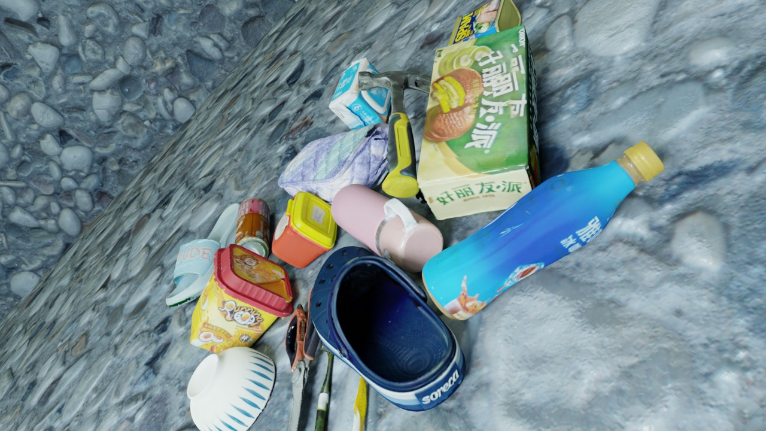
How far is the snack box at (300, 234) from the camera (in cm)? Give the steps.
Opposite edges: (322, 199), (290, 265)
True span parallel to the image plane ≈ 10.6 cm
Apparent span = √((322 - 290)² + (265 - 199)²) = 73 px
Focal length ≈ 550 px
Distance from the camera = focal length × true span / apparent span = 550 × 10.6 / 73 = 79.9 cm
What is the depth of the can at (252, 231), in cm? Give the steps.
Opposite edges: (255, 197), (253, 251)
True span parallel to the image plane ≈ 9.5 cm
Apparent span = √((255 - 253)² + (251 - 197)²) = 54 px
Distance from the camera = focal length × true span / apparent span = 550 × 9.5 / 54 = 96.8 cm
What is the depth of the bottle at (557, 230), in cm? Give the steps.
Opposite edges: (432, 300), (654, 151)
True span parallel to the image plane ≈ 23.3 cm
Apparent span = √((654 - 432)² + (300 - 151)²) = 267 px
Distance from the camera = focal length × true span / apparent span = 550 × 23.3 / 267 = 48.0 cm
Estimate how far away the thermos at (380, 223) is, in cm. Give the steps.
Opposite edges: (337, 192), (432, 257)
True span parallel to the image plane ≈ 13.7 cm
Apparent span = √((432 - 337)² + (257 - 192)²) = 115 px
Distance from the camera = focal length × true span / apparent span = 550 × 13.7 / 115 = 65.5 cm
